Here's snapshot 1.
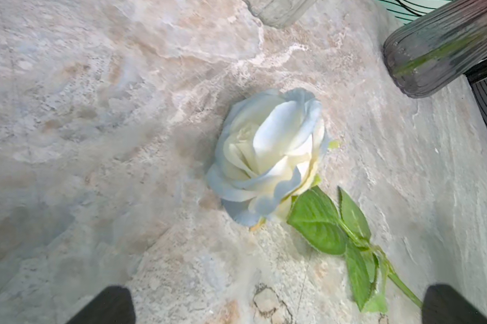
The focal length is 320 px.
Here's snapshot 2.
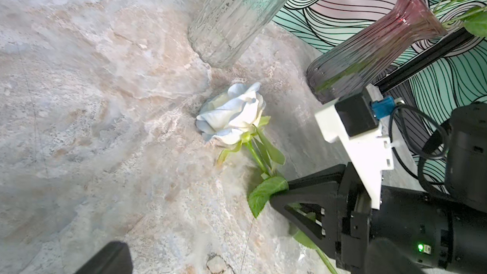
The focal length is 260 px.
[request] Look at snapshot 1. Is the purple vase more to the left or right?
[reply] Right
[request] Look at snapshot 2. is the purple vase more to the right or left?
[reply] Right
